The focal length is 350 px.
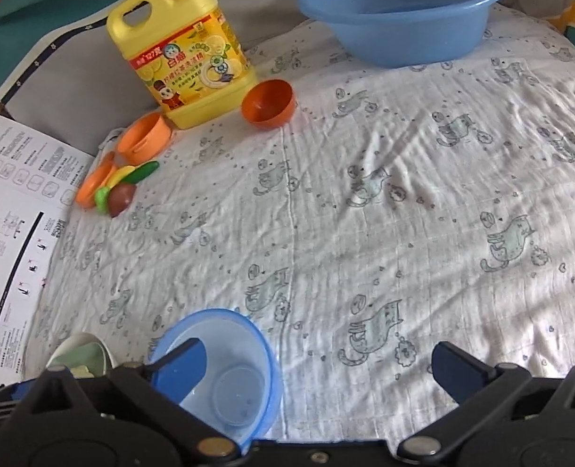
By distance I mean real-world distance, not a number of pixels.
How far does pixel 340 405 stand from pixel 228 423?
8.7 centimetres

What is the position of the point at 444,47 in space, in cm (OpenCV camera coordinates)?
(17.5, -22.0, 33.5)

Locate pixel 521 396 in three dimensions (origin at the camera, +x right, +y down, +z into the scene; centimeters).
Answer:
(5.6, 3.9, 6.4)

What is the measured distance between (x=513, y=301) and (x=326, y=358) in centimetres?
13.2

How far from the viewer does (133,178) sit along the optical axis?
48.2 cm

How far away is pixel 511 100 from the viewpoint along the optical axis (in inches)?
11.26

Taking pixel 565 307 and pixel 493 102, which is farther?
pixel 493 102

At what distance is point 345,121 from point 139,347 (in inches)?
12.36

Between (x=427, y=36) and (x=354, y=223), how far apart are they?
23.4 cm

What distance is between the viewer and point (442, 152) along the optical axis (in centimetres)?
28.5

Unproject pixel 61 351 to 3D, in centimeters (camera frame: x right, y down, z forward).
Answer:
(-27.3, 13.2, 33.5)

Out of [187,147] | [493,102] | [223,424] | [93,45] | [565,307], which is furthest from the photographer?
[93,45]

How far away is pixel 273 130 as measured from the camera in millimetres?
407

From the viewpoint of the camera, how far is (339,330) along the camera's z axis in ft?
0.767

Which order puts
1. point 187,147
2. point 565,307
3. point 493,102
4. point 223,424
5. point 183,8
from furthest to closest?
point 187,147, point 183,8, point 493,102, point 223,424, point 565,307

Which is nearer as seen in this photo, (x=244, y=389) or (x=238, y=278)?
(x=244, y=389)

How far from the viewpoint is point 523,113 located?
0.890ft

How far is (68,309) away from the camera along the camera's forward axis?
40.2cm

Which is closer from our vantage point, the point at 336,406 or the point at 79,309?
the point at 336,406

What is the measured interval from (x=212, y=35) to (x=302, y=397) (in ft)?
1.394

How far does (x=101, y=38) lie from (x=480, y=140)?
65.9 cm

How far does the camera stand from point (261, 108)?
0.420m

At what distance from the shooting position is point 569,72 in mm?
278
